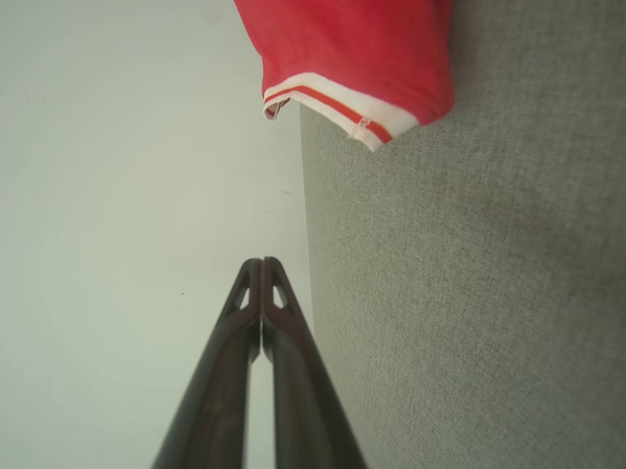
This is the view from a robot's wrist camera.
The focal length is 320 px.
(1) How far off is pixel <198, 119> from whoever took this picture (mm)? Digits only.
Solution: 494
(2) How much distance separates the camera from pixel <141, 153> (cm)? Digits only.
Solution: 48.3
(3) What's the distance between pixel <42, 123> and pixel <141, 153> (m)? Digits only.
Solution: 0.150
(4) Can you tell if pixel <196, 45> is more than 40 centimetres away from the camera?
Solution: Yes.
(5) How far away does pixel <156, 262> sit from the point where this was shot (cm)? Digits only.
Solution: 50.7
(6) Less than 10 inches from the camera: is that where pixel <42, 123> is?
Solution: No.
